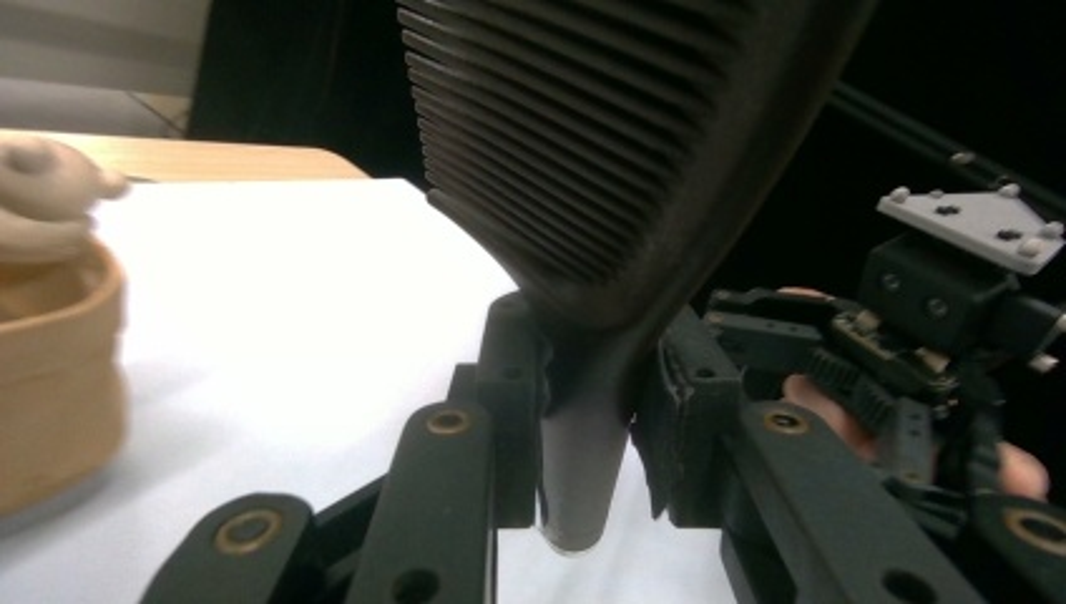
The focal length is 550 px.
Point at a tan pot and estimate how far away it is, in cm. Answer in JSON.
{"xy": [84, 441], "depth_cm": 17.1}
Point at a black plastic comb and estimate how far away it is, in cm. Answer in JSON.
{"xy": [617, 114], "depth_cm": 6.4}
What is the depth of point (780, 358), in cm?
22.4
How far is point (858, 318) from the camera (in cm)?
24.0
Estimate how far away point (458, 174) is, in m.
0.088
